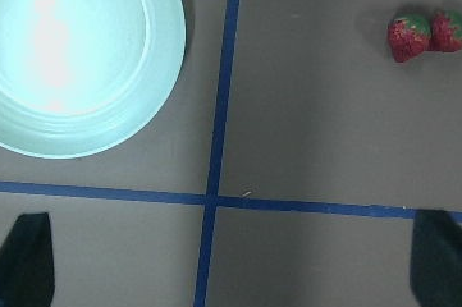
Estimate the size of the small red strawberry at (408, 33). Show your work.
Actual size ≈ 3.2 cm
Endpoints: (402, 15), (415, 55)
Size in the image = √((415 - 402)² + (55 - 15)²) = 42 px
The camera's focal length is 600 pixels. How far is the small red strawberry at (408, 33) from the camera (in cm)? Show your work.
Distance from the camera = focal length · actual size / size in the image = 600 · 3.2 / 42 = 45.7 cm
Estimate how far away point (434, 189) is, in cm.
51.2
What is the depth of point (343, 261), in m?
0.528
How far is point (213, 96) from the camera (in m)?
0.485
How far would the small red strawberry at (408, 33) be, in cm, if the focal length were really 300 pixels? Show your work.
Distance from the camera = focal length · actual size / size in the image = 300 · 3.2 / 42 = 22.9 cm
